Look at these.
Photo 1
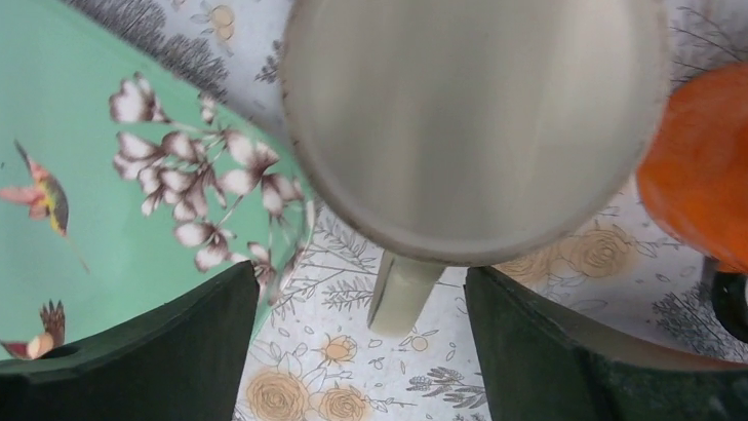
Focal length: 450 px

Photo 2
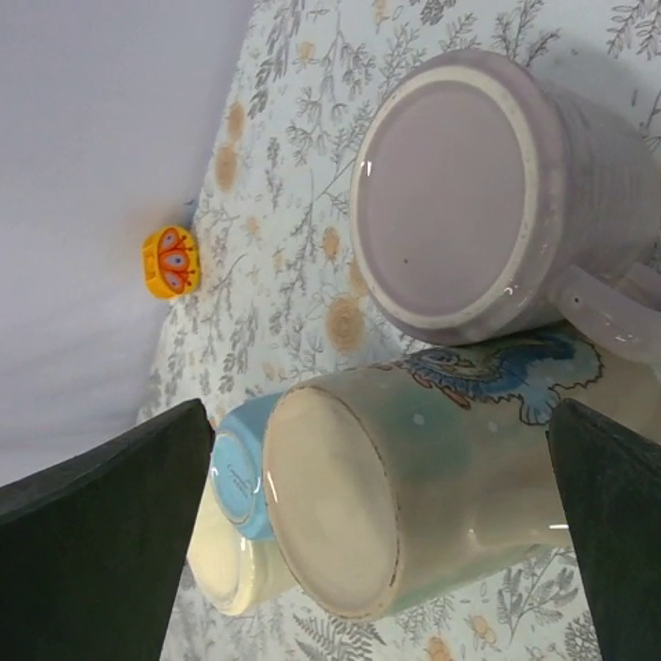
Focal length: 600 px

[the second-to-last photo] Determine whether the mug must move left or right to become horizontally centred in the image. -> Left
